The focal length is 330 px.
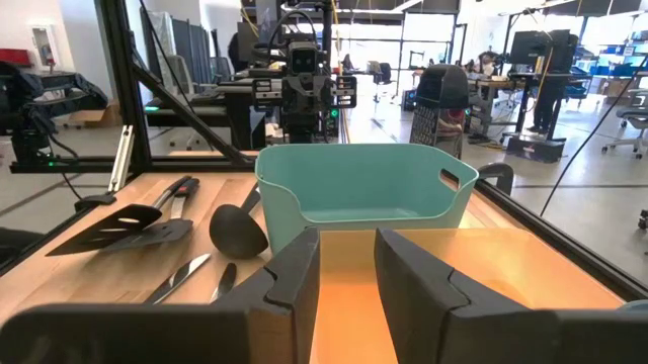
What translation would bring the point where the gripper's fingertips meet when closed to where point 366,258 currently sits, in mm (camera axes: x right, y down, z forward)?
(43, 70, 281)

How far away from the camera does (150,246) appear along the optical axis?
0.461 meters

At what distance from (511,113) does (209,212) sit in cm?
483.4

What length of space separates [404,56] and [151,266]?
5.194m

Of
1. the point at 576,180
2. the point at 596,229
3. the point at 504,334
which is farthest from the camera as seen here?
the point at 576,180

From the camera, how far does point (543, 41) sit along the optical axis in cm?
354.4

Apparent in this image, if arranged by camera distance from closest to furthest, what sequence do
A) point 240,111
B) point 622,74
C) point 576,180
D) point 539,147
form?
1. point 240,111
2. point 576,180
3. point 539,147
4. point 622,74

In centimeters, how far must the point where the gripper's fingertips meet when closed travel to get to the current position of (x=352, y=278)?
30.2

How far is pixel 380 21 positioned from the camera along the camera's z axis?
4829mm

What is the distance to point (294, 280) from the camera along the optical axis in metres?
0.067

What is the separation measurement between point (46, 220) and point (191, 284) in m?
2.549

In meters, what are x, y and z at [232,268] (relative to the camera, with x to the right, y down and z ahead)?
(-0.112, 0.107, 0.413)

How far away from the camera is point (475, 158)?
3656 mm

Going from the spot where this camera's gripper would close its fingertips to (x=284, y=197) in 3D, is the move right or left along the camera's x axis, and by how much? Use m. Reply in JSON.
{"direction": "left", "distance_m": 0.051}

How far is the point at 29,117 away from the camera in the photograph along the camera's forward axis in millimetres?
696

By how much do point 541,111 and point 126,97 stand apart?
4351 mm

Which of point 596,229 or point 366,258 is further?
point 596,229

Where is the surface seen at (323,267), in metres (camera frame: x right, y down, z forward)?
(0.003, 0.099, 0.386)

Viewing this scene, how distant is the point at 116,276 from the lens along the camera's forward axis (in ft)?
1.293

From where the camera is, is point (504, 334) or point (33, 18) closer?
point (504, 334)

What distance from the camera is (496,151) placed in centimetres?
404.2

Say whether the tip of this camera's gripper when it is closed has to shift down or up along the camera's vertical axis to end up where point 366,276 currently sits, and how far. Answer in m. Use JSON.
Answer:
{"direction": "down", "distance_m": 0.094}

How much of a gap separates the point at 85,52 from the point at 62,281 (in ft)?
16.568

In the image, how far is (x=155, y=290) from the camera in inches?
14.60

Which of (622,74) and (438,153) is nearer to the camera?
(438,153)

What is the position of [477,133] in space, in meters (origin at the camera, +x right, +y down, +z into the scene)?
(2.169, -0.691, 4.529)

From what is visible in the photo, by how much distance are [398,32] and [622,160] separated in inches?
129.17
